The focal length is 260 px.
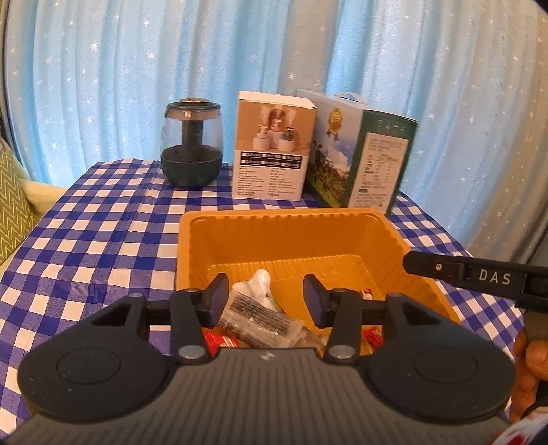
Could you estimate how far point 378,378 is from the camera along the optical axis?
0.05 meters

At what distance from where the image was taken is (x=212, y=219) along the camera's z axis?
29.2 cm

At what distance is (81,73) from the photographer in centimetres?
58.9

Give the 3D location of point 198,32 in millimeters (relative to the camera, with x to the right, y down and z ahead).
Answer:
(-188, -509, 552)

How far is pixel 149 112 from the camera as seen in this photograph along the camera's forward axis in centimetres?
69.9

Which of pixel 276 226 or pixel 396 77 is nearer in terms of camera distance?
pixel 276 226

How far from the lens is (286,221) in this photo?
12.42 inches

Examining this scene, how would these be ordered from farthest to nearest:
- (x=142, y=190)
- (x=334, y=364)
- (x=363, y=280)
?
(x=142, y=190), (x=363, y=280), (x=334, y=364)

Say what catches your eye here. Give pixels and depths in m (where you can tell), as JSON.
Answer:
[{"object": "dark glass humidifier", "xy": [192, 151]}, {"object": "orange plastic tray", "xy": [284, 215], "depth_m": 0.312}, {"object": "blue checked tablecloth", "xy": [86, 240], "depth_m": 0.312}, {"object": "white product box", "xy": [272, 151], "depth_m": 0.437}, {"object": "green carton", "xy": [363, 154], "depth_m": 0.376}]

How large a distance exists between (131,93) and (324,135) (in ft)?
2.07

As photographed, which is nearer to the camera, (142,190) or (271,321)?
(271,321)

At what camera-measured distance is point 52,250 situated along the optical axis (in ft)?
0.91

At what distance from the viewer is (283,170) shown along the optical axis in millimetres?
458

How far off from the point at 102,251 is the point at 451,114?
949mm

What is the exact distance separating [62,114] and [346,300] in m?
1.13

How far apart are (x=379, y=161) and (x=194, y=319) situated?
39.8 cm

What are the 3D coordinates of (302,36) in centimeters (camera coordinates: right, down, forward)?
(8.4, -42.9, 49.5)

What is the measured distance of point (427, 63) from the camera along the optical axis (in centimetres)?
56.6
